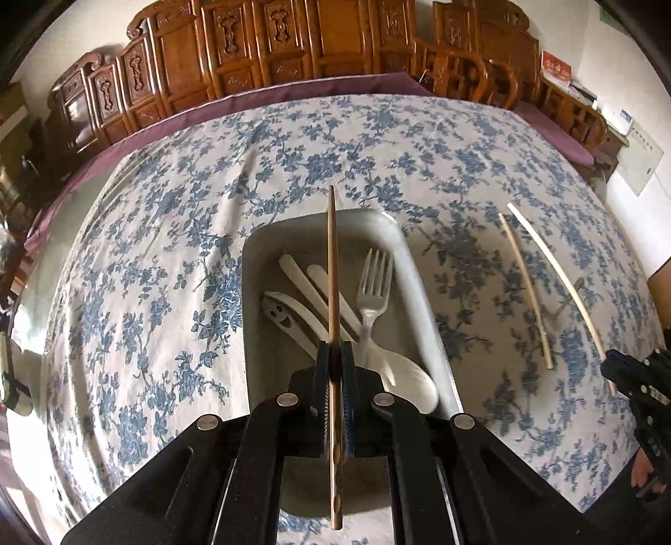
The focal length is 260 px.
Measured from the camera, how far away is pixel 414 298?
0.185 meters

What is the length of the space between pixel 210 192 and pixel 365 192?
8.13 inches

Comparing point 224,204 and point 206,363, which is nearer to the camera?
point 206,363

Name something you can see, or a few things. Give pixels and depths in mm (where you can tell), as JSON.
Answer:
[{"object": "grey bin", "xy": [268, 252], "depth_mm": 211}, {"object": "clear plastic fork", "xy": [371, 289]}, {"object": "white spoon", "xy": [413, 379], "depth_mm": 166}, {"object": "brown wooden chopstick", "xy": [333, 268]}]

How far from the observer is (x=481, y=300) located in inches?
8.53

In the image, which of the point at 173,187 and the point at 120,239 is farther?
the point at 173,187

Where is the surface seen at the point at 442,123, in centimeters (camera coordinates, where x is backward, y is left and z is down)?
(-38.9, -20.4, -30.7)

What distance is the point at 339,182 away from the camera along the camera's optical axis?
0.299 metres

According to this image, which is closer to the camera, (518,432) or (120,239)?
(518,432)

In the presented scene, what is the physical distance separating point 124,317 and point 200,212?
16.1 centimetres

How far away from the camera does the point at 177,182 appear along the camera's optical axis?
0.329m

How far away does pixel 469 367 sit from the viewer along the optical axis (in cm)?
18.8

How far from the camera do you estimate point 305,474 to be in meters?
0.152

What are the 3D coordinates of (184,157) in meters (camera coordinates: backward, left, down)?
(-0.368, 0.274, -0.232)

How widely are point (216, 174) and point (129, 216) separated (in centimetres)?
16.3

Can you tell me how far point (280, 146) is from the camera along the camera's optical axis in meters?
0.350

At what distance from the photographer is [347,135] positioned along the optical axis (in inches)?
14.13

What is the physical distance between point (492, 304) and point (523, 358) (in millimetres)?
61
